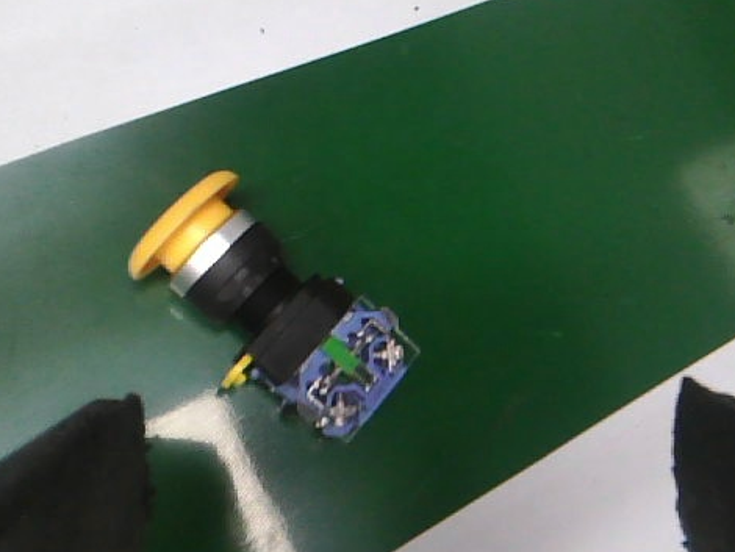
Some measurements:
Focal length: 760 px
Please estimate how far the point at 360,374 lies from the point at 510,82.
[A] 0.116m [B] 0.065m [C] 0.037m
[A] 0.116m
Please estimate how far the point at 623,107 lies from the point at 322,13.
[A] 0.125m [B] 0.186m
[A] 0.125m
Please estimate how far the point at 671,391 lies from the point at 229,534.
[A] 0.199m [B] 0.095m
[A] 0.199m
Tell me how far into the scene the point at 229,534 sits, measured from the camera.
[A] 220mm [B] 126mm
[A] 220mm
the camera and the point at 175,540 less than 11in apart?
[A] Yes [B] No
[A] Yes
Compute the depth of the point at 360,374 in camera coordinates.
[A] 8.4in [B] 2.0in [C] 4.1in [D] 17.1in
[A] 8.4in
